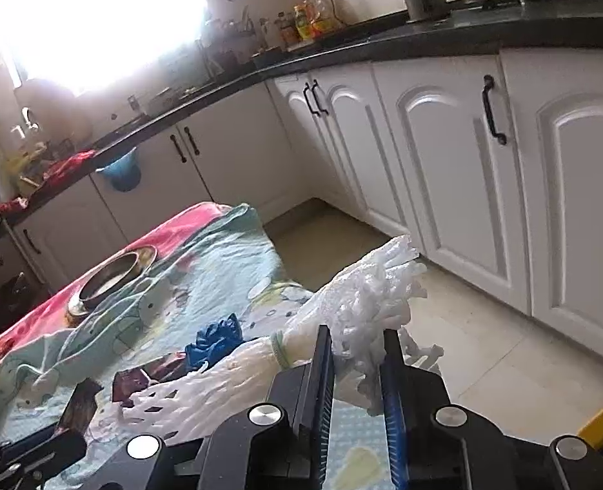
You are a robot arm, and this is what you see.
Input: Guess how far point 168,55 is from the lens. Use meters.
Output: 1.867 m.
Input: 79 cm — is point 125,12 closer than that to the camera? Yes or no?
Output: No.
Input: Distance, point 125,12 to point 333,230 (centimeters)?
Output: 164.0 cm.
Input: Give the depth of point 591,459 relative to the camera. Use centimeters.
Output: 5.2 cm.
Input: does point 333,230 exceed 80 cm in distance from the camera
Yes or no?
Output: Yes.
